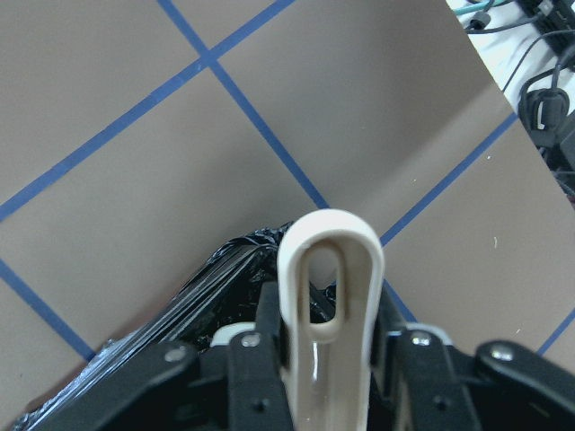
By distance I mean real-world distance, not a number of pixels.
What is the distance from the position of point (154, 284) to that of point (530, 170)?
0.422 meters

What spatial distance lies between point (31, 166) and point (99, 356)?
161mm

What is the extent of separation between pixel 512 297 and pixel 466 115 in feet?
0.686

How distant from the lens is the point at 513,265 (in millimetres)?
466

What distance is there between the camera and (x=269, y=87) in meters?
0.386

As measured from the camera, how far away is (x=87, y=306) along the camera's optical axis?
1.112ft

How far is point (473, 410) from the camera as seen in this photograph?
8.1 centimetres

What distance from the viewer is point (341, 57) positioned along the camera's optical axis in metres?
0.407

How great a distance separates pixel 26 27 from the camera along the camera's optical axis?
1.086 ft

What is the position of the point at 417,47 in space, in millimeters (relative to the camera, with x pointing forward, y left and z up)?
(430, -131, 174)

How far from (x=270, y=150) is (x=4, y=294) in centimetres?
24.7

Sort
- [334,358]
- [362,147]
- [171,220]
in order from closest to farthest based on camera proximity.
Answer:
1. [334,358]
2. [171,220]
3. [362,147]

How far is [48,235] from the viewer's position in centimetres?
33.2

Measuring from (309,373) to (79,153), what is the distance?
0.912 ft

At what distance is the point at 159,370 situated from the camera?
9.7 centimetres

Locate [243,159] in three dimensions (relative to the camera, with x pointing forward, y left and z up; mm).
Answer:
(378, 44, 50)

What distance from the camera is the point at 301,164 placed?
1.294 ft

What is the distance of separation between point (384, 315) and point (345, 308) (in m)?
0.022

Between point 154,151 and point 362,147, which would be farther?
point 362,147

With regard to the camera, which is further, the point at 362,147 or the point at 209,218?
the point at 362,147

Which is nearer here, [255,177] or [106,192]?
[106,192]

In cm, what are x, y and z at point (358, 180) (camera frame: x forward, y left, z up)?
(41.0, -6.6, 3.3)

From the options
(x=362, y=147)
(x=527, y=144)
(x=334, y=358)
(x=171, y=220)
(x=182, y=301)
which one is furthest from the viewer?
(x=527, y=144)
